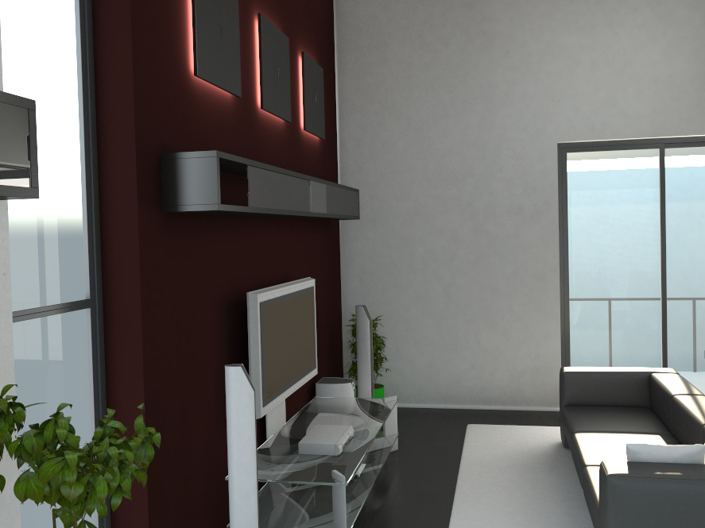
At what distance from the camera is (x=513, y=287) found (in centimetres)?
716

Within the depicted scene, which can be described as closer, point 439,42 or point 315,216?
point 315,216

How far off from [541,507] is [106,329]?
3.02 meters

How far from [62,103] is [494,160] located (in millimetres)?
4855

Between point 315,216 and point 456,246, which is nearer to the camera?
point 315,216

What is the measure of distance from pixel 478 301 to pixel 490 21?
112 inches

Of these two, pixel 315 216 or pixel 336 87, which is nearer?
pixel 315 216

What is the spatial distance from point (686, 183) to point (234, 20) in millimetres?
4758

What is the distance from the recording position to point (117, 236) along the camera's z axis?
3381mm

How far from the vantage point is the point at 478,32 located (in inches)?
280

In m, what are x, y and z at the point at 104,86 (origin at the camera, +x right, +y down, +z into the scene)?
(-1.18, -0.85, 3.36)

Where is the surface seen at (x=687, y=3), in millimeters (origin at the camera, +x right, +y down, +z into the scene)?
(3200, -2493, 6690)

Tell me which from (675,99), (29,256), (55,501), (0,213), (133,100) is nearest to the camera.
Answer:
(55,501)

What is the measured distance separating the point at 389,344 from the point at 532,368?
1.48 metres

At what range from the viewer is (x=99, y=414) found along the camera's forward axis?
3.39 meters

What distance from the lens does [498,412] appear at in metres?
7.12

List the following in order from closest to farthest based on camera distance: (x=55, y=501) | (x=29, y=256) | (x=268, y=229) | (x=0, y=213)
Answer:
(x=55, y=501)
(x=0, y=213)
(x=29, y=256)
(x=268, y=229)

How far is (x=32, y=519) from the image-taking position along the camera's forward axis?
292cm

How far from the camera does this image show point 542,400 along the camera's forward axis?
23.5 ft

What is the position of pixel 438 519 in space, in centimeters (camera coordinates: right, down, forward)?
(55, 164, 453)

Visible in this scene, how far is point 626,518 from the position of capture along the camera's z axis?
132 inches

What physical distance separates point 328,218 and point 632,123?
315cm

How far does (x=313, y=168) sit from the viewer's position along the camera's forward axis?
650 centimetres
